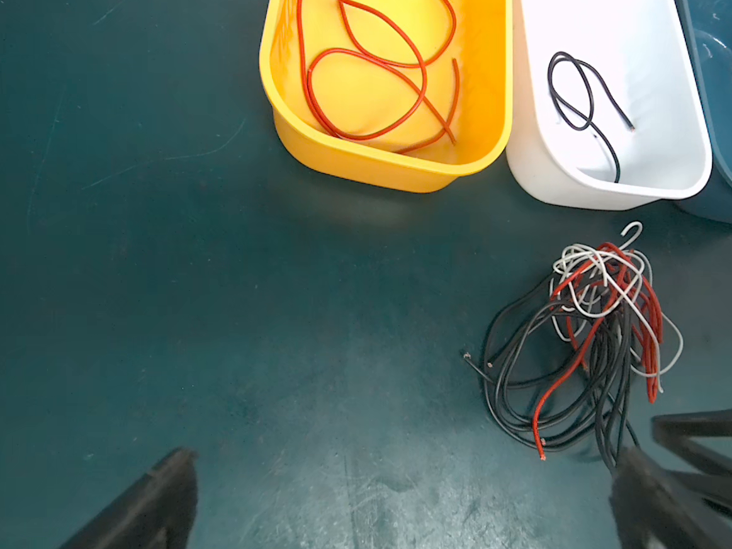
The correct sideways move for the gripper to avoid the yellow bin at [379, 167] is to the right.
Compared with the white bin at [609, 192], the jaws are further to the left in the image.
